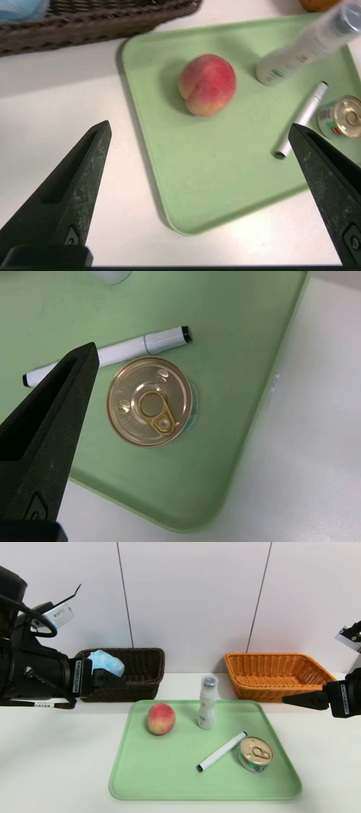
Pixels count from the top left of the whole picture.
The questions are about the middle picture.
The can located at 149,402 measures 6.7 cm across.
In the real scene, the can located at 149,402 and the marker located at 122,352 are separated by 5.6 cm, point to point.
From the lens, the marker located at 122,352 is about 29.0 cm away.
